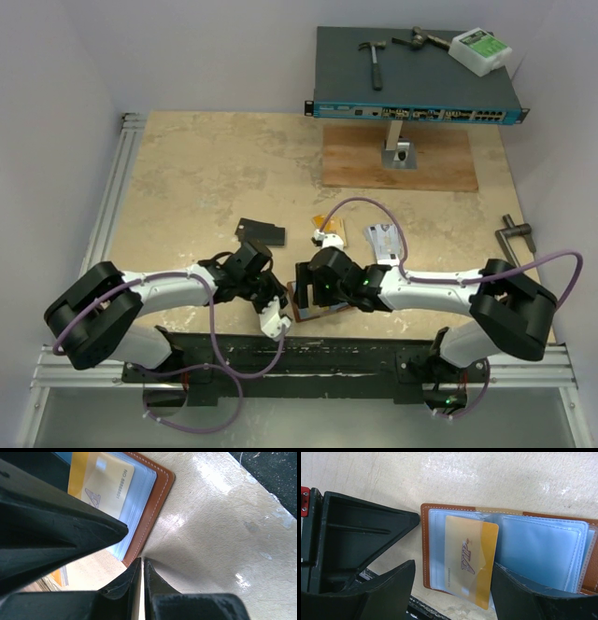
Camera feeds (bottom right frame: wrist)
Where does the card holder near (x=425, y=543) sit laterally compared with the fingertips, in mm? left by 28 mm
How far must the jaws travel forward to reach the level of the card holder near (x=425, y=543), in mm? approximately 31 mm
